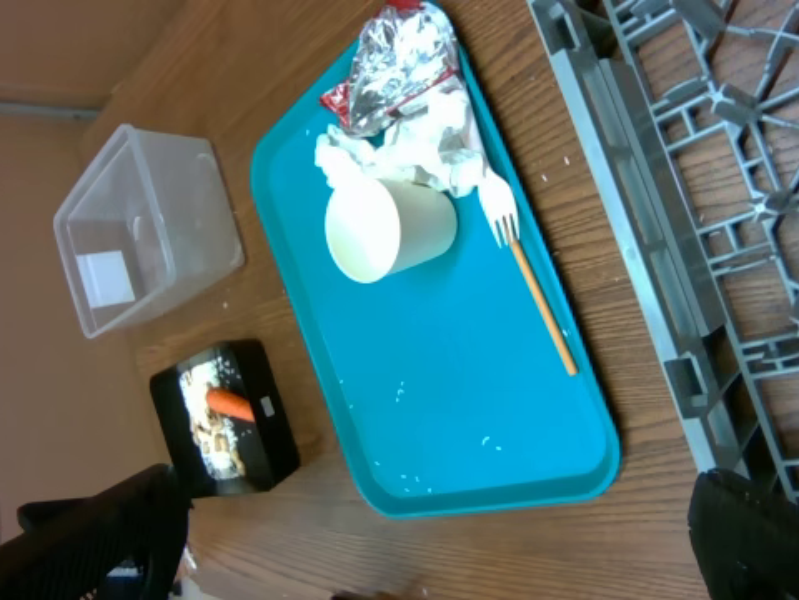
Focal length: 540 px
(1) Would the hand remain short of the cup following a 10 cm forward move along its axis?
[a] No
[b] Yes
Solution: [b] Yes
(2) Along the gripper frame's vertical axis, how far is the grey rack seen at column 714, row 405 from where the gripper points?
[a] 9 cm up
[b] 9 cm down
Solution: [b] 9 cm down
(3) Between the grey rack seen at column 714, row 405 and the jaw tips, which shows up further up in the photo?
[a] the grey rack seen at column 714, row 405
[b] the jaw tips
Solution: [a] the grey rack seen at column 714, row 405
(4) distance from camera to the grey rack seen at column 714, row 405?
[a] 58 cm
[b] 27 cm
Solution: [b] 27 cm
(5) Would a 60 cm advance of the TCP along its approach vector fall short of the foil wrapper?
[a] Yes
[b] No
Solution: [b] No
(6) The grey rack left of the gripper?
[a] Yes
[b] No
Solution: [b] No
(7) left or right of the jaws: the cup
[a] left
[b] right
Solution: [a] left
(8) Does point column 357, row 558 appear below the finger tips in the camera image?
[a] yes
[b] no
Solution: [a] yes
